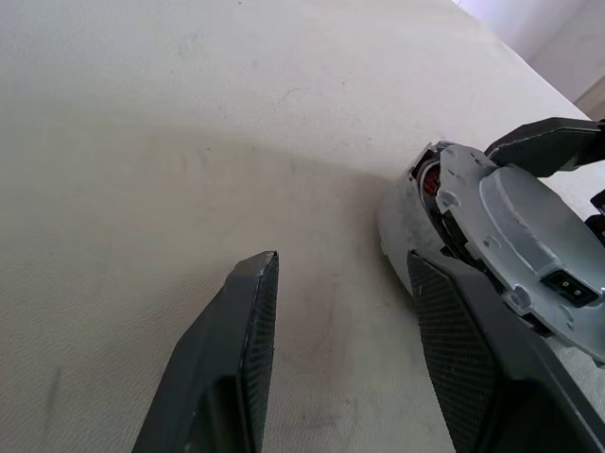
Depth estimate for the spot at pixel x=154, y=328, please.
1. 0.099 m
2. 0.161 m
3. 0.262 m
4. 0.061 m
1.
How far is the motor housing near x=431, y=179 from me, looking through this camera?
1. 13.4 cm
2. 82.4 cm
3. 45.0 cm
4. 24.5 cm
1.
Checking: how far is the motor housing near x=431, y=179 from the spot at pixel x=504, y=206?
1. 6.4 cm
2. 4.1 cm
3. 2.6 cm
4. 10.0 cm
3.
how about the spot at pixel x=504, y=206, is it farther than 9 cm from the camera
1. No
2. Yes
2.
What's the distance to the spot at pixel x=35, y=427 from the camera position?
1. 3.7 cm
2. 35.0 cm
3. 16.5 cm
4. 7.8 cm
4.
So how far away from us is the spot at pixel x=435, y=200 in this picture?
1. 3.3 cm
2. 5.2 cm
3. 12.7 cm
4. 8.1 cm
3.
